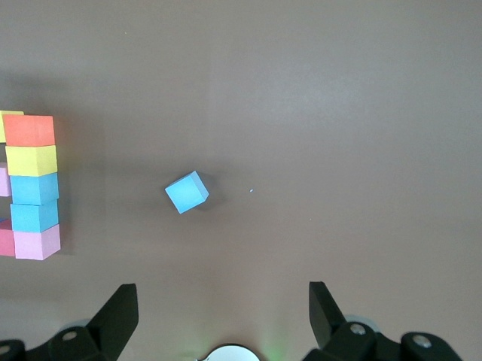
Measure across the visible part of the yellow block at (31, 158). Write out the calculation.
Physical size ~ 5.8 cm
Opposite edges: (31, 147), (31, 175)
Size in the image = 175 - 147 = 28 px
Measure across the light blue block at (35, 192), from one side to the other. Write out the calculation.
Physical size ~ 5.8 cm
Opposite edges: (34, 176), (36, 204)
Size in the image = sqrt((36 - 34)**2 + (204 - 176)**2) = 28 px
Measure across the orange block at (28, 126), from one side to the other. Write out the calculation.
Physical size ~ 6.0 cm
Opposite edges: (28, 115), (28, 146)
Size in the image = 146 - 115 = 31 px
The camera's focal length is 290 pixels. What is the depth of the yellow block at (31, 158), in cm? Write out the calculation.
Depth = focal length * physical size / size in the image = 290 * 5.8 / 28 = 60.1 cm
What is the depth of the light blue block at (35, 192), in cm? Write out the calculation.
Depth = focal length * physical size / size in the image = 290 * 5.8 / 28 = 60.1 cm
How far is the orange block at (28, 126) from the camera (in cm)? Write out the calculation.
Depth = focal length * physical size / size in the image = 290 * 6.0 / 31 = 56.1 cm
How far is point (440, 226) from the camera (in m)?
0.640
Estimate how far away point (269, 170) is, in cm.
62.8
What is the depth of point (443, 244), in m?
0.647
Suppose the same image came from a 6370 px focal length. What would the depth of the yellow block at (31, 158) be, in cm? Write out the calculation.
Depth = focal length * physical size / size in the image = 6370 * 5.8 / 28 = 1319.5 cm
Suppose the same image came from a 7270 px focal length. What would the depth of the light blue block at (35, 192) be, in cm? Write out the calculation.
Depth = focal length * physical size / size in the image = 7270 * 5.8 / 28 = 1505.9 cm
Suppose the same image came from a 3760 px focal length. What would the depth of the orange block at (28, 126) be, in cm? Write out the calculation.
Depth = focal length * physical size / size in the image = 3760 * 6.0 / 31 = 727.7 cm
